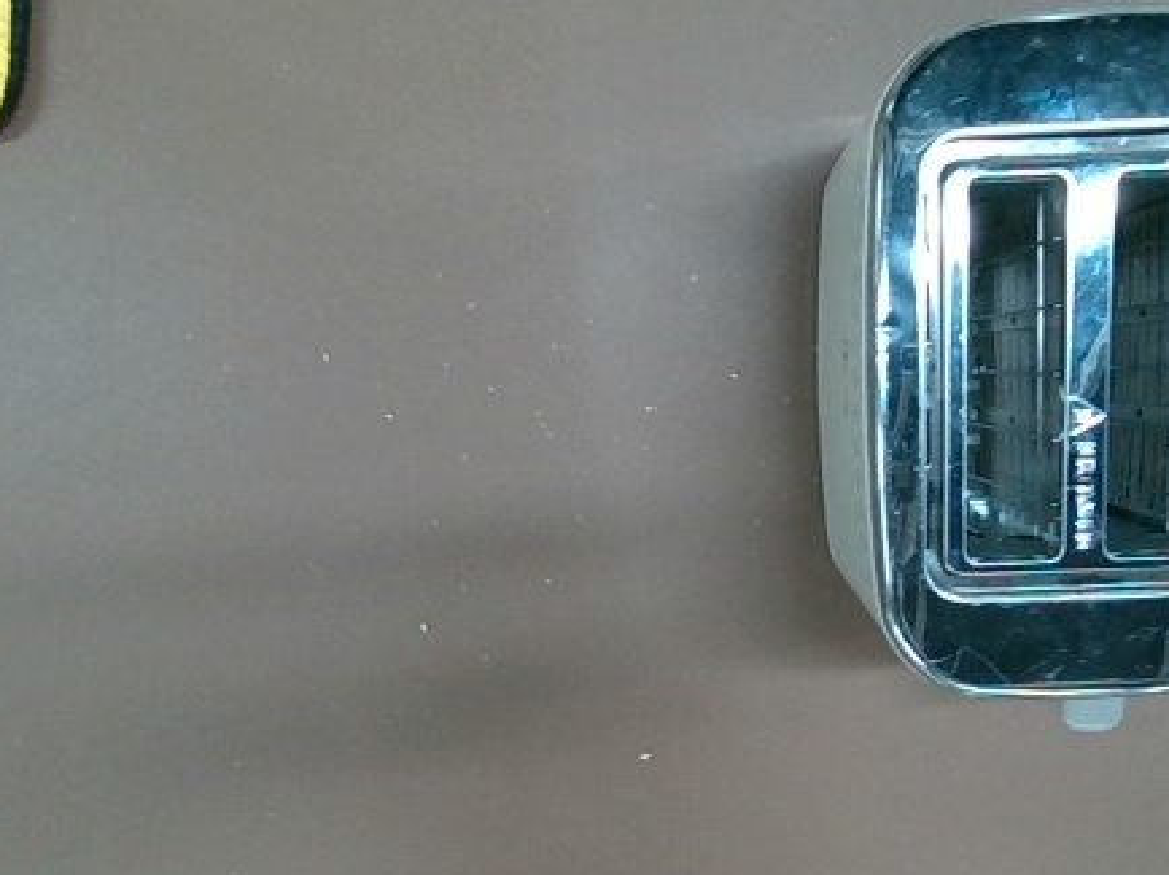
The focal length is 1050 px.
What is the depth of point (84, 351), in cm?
56.2
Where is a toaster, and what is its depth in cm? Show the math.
Pixel: (1076, 351)
Edge pixels: (1061, 17), (1061, 695)
Apparent size = 695 - 17 = 678 px
Physical size ~ 24.2 cm
Distance = focal length * physical size / apparent size = 1050 * 24.2 / 678 = 37.5 cm
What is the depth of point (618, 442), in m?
0.561
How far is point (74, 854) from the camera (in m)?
0.609
